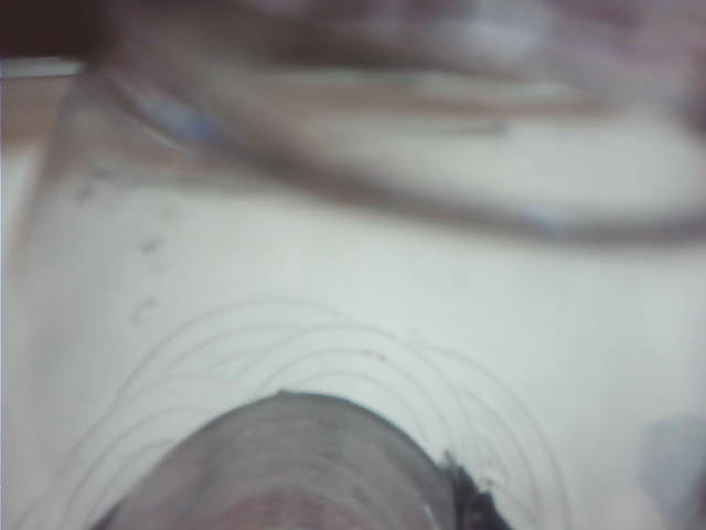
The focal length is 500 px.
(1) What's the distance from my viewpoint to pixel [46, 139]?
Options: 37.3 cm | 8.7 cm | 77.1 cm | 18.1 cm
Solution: 37.3 cm
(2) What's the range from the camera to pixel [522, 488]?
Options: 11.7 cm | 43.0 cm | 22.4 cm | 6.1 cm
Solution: 22.4 cm
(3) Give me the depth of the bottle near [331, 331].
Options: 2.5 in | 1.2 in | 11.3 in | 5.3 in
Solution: 11.3 in
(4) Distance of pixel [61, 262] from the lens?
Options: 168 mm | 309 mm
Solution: 309 mm
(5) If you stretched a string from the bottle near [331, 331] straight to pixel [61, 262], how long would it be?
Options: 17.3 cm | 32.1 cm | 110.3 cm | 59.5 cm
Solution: 17.3 cm
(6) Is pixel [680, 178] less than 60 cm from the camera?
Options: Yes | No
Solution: Yes
